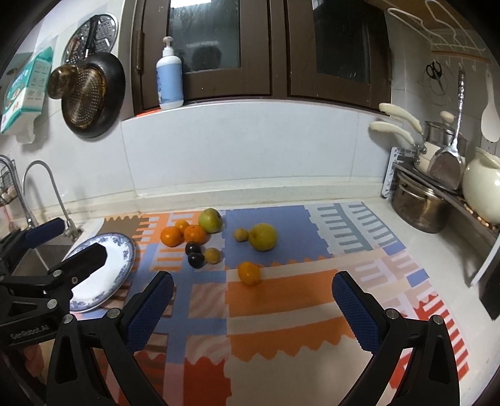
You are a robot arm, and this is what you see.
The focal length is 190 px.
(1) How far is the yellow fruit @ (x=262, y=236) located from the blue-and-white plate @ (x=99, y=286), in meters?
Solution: Just about 0.308 meters.
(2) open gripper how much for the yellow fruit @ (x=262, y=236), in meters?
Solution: About 0.049 meters.
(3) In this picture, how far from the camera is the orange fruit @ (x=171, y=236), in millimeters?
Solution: The camera is 334 millimeters from the orange fruit @ (x=171, y=236).
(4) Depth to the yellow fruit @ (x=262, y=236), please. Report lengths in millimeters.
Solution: 314 millimeters from the camera.
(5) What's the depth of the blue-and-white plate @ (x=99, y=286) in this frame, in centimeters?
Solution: Estimated at 24.1 centimeters.
